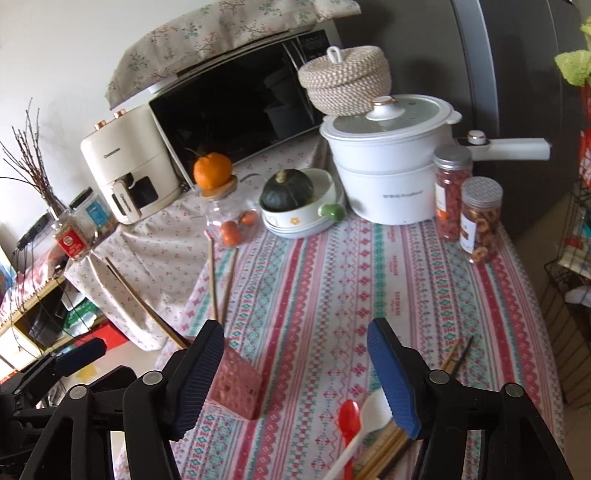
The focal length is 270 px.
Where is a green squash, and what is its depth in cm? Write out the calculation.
Position in the image: (288, 190)
Edge pixels: (261, 196), (312, 183)
Size in the image = √((312 - 261)² + (196 - 183)²) = 53 px
Physical size ≈ 10.2 cm
Distance = focal length × physical size / size in the image = 270 × 10.2 / 53 = 52.0 cm
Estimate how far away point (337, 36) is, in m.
0.552
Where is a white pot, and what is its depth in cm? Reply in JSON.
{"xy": [392, 140], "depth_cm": 34.0}
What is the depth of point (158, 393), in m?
0.066
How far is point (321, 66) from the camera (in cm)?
40.8
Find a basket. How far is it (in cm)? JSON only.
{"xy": [343, 82], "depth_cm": 37.9}
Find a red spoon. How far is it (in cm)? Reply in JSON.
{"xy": [349, 424], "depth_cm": 25.3}
